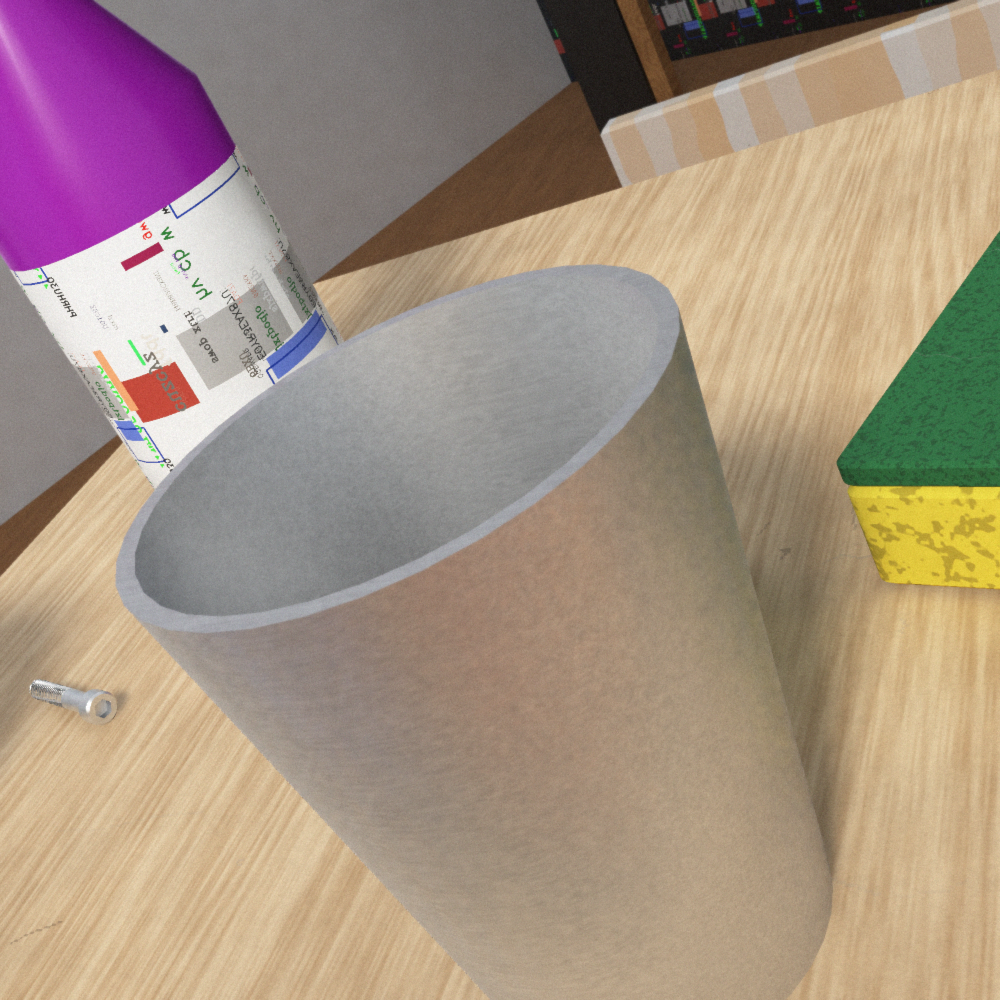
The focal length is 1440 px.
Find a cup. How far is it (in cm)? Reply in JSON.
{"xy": [515, 658], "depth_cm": 17.0}
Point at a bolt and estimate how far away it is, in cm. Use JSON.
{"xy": [77, 701], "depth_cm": 39.1}
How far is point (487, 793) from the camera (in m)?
0.181
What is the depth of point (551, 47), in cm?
393.5
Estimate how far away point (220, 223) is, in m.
0.344
